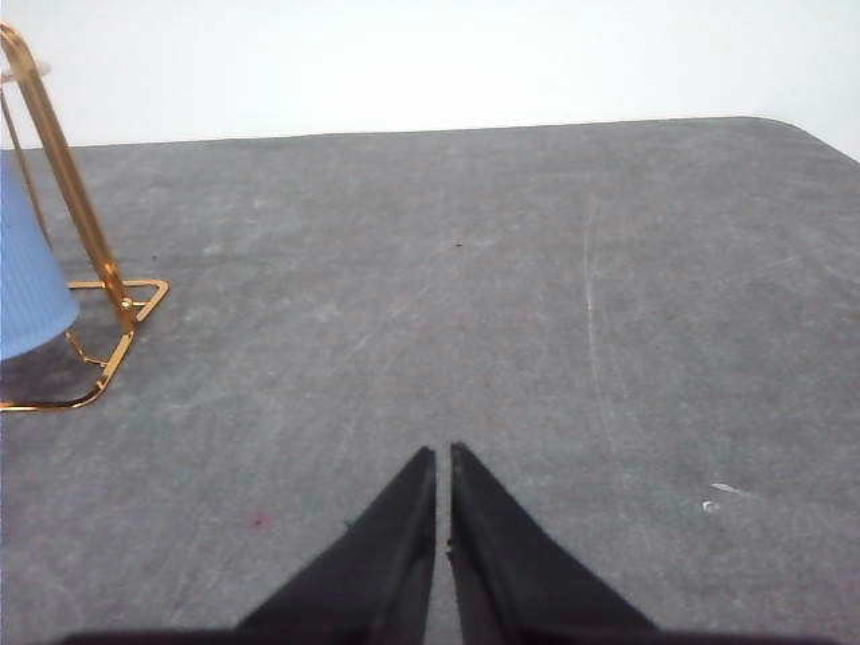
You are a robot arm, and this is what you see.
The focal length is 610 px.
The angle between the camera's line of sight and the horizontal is 34°.
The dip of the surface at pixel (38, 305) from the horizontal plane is 79°.
